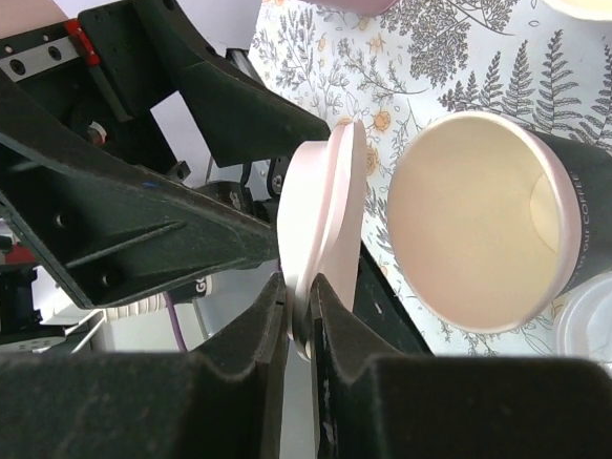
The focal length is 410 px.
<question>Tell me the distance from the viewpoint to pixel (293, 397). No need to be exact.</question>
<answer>55 centimetres</answer>
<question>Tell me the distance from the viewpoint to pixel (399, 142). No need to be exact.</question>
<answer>35 centimetres</answer>
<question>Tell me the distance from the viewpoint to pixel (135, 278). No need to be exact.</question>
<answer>17 centimetres</answer>
